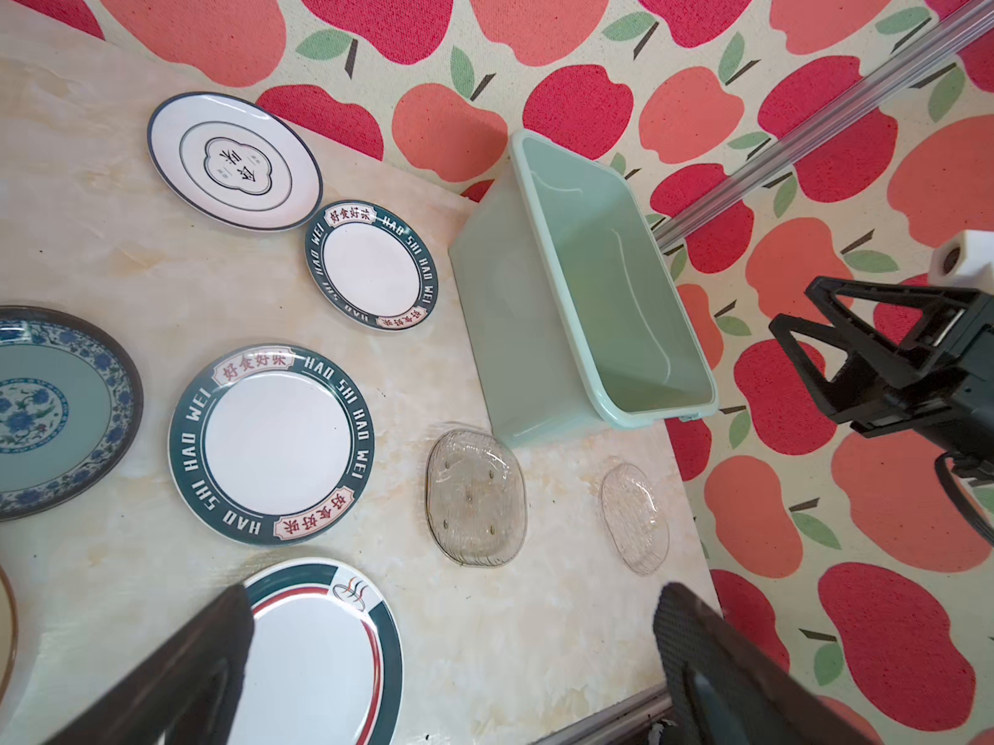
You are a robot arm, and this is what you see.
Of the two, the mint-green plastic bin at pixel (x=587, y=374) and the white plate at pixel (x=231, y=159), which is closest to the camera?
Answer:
The mint-green plastic bin
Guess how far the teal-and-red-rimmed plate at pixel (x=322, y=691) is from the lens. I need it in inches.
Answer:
About 14 in
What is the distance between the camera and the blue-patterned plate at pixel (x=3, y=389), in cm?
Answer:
About 31 cm
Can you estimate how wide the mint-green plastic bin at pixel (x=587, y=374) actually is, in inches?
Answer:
About 12 in
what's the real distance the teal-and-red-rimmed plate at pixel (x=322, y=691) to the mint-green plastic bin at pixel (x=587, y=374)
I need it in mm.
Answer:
About 352 mm
